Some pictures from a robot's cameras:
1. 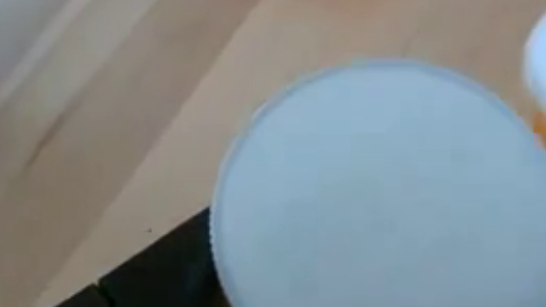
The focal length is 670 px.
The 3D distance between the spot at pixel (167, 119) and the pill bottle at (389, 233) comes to 21.1 cm.
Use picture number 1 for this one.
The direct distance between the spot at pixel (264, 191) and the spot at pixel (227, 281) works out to 1.3 cm.
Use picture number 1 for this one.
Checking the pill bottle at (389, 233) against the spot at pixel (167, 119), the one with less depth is the pill bottle at (389, 233).
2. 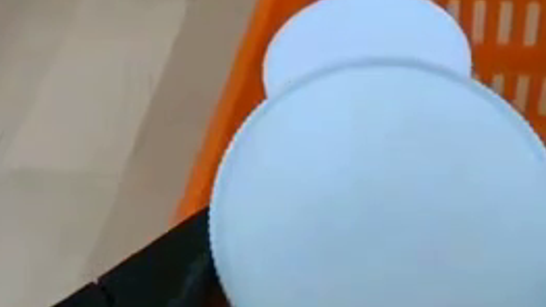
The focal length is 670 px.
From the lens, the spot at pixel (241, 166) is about 9.7 cm away.
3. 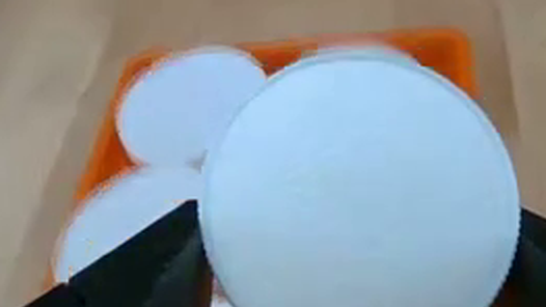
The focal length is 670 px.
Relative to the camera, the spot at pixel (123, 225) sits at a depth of 17.5 cm.
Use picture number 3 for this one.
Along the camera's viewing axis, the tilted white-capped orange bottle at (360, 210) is 10.1 cm out.
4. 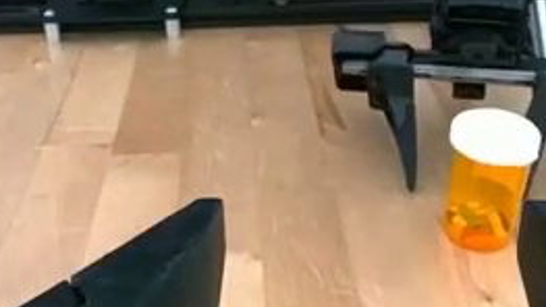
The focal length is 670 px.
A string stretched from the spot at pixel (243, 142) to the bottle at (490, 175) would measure 17.5 cm.
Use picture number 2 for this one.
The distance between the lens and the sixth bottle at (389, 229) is 9.1 cm.
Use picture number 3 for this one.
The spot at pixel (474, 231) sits 9.8 cm from the camera.
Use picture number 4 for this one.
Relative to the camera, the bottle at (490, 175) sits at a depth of 34.0 cm.
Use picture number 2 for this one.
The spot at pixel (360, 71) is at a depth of 10.1 cm.
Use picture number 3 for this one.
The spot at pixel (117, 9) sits 34.8 cm from the camera.
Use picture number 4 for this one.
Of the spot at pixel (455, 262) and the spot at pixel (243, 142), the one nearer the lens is the spot at pixel (455, 262).
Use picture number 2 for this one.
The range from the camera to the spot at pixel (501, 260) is 9.0 cm.
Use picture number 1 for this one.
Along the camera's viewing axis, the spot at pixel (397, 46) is 27.8 cm out.
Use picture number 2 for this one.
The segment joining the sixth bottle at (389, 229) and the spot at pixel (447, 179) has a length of 1.1 cm.
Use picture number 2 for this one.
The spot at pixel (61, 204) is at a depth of 22.0 cm.
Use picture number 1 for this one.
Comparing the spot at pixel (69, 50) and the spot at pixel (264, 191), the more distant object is the spot at pixel (69, 50).
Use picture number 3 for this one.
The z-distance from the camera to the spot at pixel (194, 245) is 8.7 cm.
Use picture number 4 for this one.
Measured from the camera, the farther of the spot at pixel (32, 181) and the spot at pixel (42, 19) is the spot at pixel (42, 19).
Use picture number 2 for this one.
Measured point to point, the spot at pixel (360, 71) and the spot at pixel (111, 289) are 4.9 cm apart.
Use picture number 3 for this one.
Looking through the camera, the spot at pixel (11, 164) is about 29.2 cm away.
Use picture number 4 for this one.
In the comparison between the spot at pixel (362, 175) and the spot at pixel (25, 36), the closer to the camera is the spot at pixel (362, 175).
